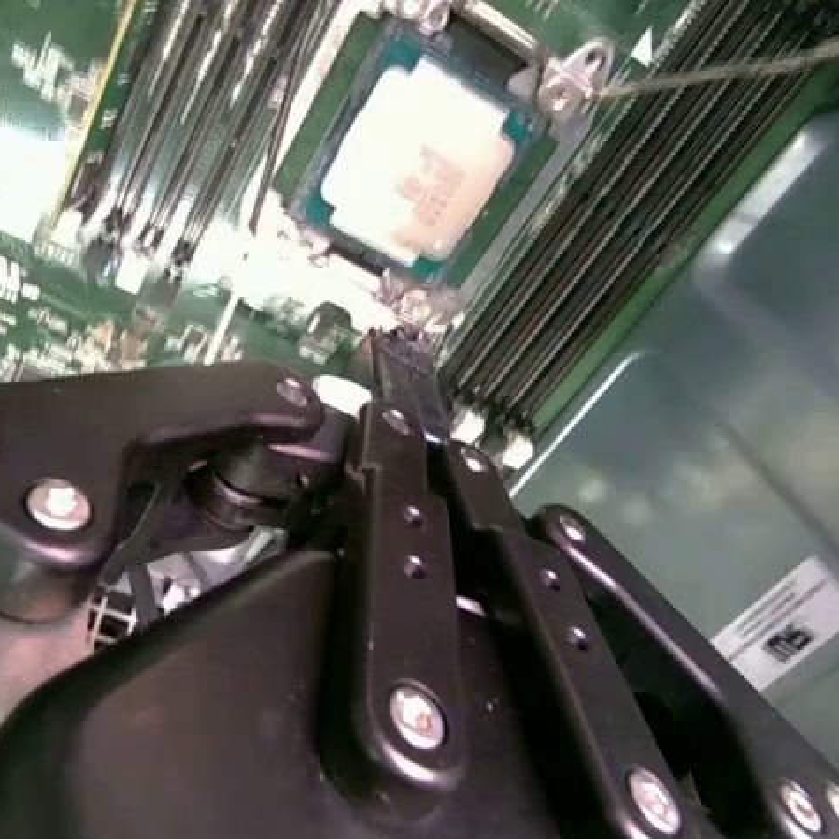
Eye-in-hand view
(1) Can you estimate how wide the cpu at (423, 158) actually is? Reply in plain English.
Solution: The real width of the cpu at (423, 158) is roughly 4.8 centimetres.
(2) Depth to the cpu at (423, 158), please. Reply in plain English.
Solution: The photo places the cpu at (423, 158) at a depth of 19.0 centimetres.
